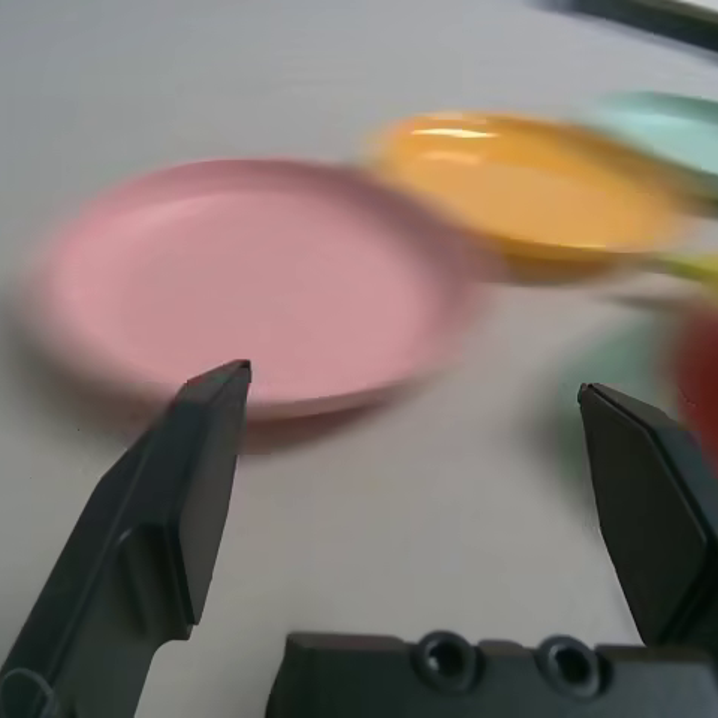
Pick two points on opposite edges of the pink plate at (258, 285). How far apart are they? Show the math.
Physical span ~ 19.1 cm
Edges: (48, 250), (468, 320)
Apparent span = sqrt((468 - 48)**2 + (320 - 250)**2) = 426 px
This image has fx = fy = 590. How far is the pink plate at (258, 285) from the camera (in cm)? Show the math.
Distance from the camera = focal length * physical span / apparent span = 590 * 19.1 / 426 = 26.5 cm
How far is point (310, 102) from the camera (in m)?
0.450
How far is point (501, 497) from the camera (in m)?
0.199
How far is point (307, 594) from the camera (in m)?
0.171
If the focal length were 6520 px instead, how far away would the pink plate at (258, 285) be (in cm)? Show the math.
Distance from the camera = focal length * physical span / apparent span = 6520 * 19.1 / 426 = 292.3 cm
